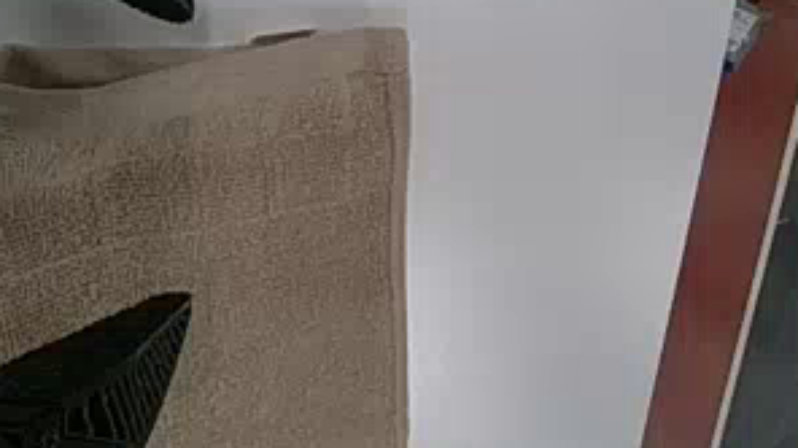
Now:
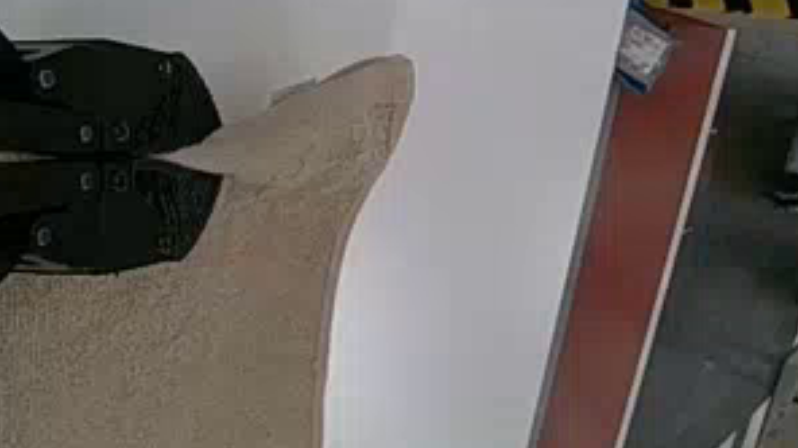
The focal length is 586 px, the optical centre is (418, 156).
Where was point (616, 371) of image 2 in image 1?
[707, 373]
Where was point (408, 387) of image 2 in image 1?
[507, 381]
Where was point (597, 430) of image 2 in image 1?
[688, 436]
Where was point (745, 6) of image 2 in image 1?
out of view
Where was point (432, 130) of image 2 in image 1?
[531, 75]
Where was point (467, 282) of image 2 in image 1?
[572, 259]
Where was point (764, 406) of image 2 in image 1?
out of view
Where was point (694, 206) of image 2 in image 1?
[789, 195]
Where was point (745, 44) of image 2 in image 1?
out of view
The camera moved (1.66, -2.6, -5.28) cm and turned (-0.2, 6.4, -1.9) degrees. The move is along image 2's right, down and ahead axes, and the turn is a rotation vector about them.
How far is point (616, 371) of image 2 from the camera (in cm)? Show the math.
Match in image 1: (707, 373)
Lens distortion: small
Without the rotation = (707, 373) rotated by (0.2, -6.4, 1.9) degrees = (622, 369)
Disparity in x = 622 - 616 = 6 px, too small to triangulate
Estimated depth ≈ 277.7 cm
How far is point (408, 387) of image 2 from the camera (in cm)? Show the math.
Match in image 1: (507, 381)
Lens distortion: small
Without the rotation = (507, 381) rotated by (0.2, -6.4, 1.9) degrees = (433, 378)
Disparity in x = 433 - 408 = 25 px
Pixels from centre = 433 - 418 = 15 px
Depth = (focal length * move right - pixels from centre * move ahead) / disparity = (586 * 1.66 - 15 * (-5.28)) / 25 = (972.76 - (-79.2)) / 25 = 1051.96 / 25 = 42.1 cm
